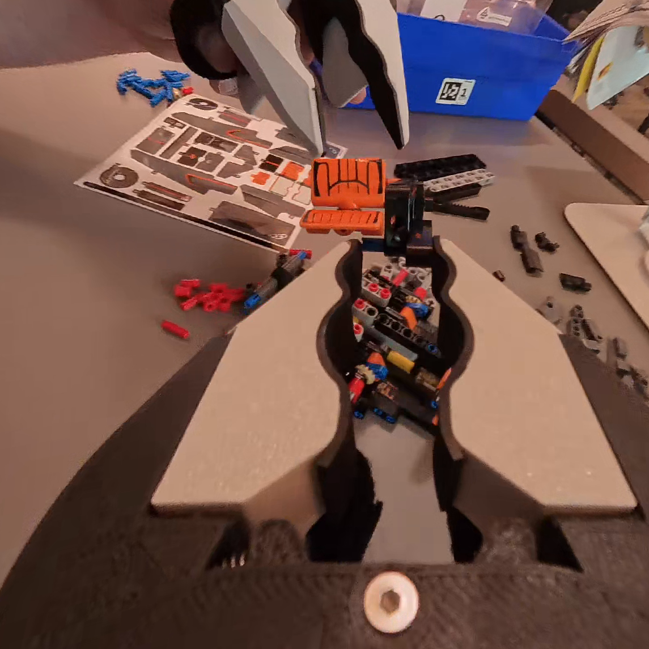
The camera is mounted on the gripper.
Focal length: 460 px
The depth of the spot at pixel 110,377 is 10 in.
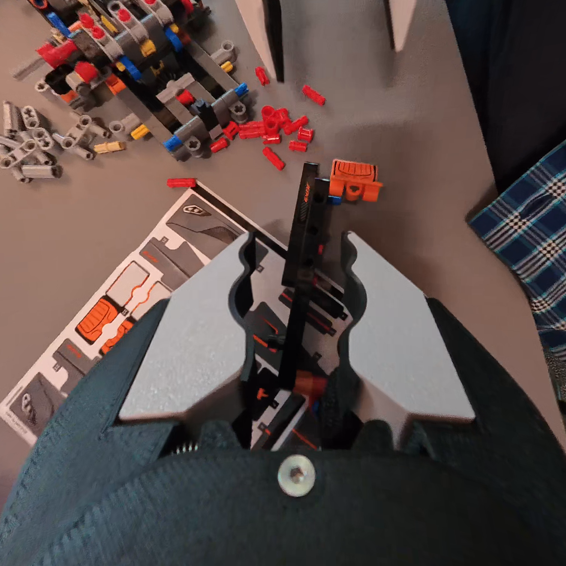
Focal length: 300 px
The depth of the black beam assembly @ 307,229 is 6 in.
